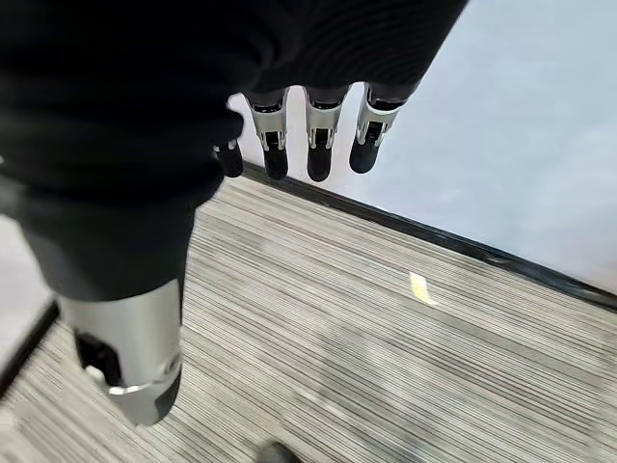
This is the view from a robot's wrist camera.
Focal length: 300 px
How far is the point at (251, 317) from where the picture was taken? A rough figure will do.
67 cm.
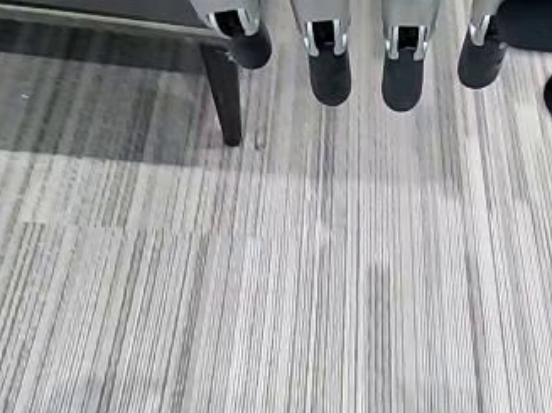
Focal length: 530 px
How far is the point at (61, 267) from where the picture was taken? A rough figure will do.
66 cm.
